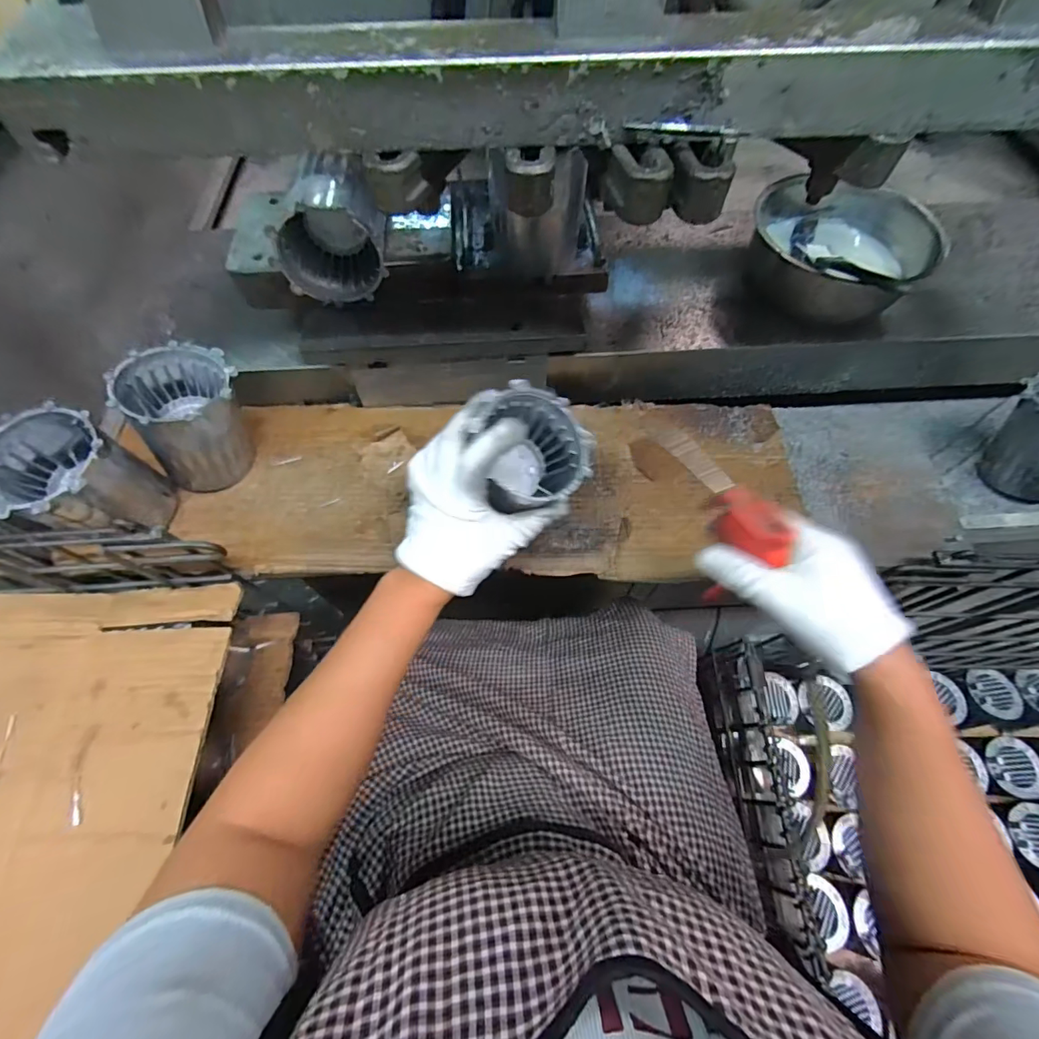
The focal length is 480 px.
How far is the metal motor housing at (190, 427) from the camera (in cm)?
48.2
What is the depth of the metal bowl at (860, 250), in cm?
54.3
